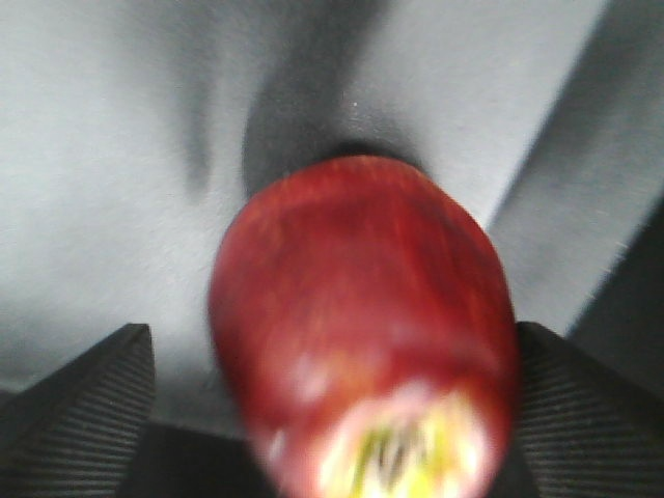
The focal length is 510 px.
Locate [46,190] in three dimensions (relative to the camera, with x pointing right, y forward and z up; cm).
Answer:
(-8.8, 15.9, 1.3)

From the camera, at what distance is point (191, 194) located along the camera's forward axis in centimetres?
16.0

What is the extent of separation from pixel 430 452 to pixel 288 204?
60mm

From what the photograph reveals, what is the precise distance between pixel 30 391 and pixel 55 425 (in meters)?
0.014

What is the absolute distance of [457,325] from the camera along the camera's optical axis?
10.0 cm

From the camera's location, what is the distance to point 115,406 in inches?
3.56

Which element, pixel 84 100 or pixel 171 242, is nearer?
pixel 84 100

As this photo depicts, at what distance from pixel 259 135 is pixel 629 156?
109 millimetres

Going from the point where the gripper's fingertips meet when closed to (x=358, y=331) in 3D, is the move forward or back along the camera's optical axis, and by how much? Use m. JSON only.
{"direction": "back", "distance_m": 0.024}

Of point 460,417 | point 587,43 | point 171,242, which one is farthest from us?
point 171,242

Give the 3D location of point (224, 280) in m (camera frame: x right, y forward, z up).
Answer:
(-0.026, 0.119, -0.011)

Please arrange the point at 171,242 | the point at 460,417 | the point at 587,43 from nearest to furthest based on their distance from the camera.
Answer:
1. the point at 460,417
2. the point at 587,43
3. the point at 171,242

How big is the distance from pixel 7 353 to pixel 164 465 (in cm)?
7.2

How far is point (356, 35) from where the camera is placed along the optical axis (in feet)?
0.454

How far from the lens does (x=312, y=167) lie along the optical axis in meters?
0.133

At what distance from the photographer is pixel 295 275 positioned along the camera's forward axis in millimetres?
106

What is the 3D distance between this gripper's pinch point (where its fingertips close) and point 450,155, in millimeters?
72

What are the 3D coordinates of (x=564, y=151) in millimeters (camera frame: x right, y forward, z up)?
(68, 154, 24)

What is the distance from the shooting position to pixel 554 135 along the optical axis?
15.1 centimetres

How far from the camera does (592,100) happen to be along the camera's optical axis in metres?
0.147

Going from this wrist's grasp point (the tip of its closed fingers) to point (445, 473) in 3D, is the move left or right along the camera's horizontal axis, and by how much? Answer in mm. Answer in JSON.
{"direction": "right", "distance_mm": 21}

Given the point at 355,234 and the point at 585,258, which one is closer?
the point at 355,234

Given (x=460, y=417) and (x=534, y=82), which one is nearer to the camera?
(x=460, y=417)

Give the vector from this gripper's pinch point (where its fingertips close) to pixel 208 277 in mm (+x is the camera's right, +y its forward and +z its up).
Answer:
(-43, 54, 15)

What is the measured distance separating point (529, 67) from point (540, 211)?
4.5cm

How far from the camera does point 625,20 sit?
0.448 feet
